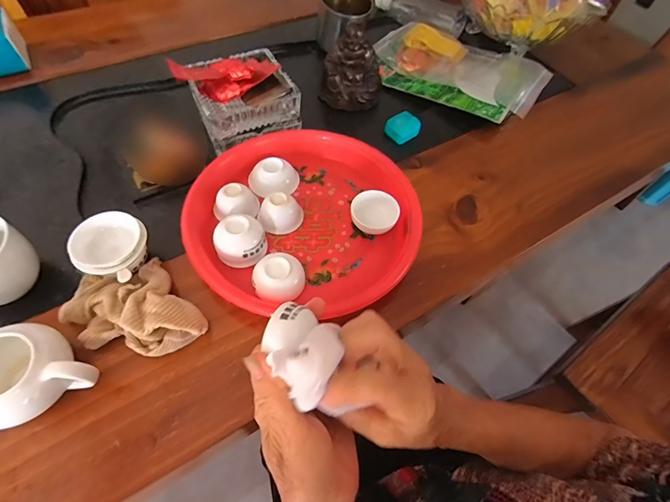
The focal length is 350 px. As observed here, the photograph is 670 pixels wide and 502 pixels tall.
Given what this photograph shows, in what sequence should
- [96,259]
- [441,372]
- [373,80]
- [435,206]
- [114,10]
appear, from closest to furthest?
[96,259] → [435,206] → [373,80] → [114,10] → [441,372]

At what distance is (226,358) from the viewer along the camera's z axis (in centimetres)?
32.9

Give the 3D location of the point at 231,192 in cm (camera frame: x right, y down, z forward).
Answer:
(-11.6, -6.5, 39.4)

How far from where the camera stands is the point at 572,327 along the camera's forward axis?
1134mm

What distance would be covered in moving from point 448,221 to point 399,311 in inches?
5.43

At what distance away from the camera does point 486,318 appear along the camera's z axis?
1198mm

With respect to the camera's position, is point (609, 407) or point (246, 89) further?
point (609, 407)

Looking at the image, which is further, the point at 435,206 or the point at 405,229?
the point at 435,206

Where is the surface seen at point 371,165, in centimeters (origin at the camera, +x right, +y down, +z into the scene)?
(4.7, -10.8, 44.6)

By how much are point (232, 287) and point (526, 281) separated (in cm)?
124.1

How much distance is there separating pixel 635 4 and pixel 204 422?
9.034ft

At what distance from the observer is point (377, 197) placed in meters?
0.400

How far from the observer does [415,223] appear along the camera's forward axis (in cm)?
39.2

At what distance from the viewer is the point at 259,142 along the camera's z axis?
0.440 metres

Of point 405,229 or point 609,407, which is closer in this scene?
point 405,229

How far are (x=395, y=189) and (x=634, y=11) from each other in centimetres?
257.7

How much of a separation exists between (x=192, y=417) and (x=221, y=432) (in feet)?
0.094

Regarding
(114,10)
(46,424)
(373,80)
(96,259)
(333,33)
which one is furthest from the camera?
(114,10)

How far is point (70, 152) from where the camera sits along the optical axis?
0.460 m

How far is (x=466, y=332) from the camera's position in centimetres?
115.1

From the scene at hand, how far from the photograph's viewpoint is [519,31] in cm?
56.7

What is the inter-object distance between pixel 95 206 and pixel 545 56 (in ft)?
2.491

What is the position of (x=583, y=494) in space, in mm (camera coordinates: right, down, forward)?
(167, 164, 237)
